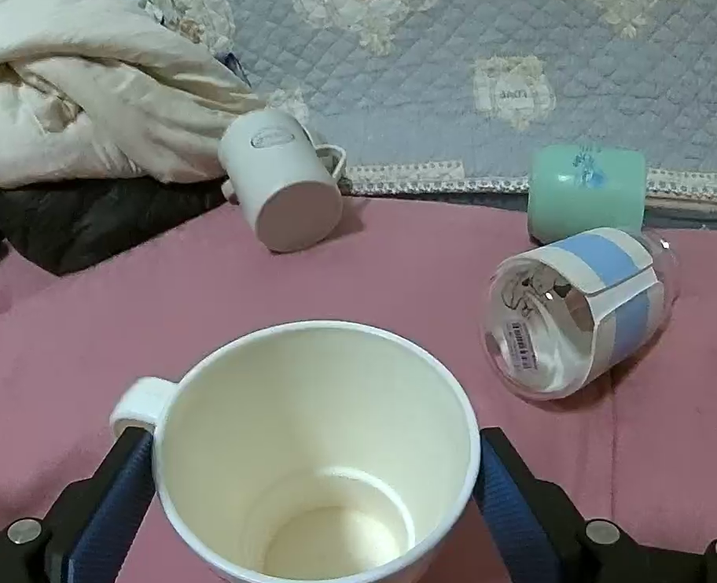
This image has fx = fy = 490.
* **real distance point (288, 250) to point (634, 255):** 26.2 cm
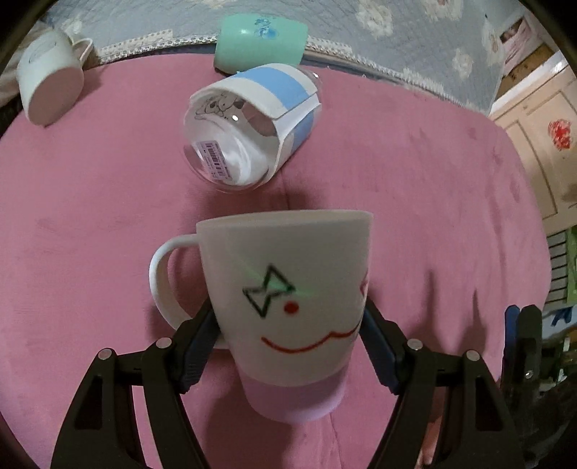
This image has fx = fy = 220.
* **real distance point (449, 343) to point (428, 336):** 3.7 cm
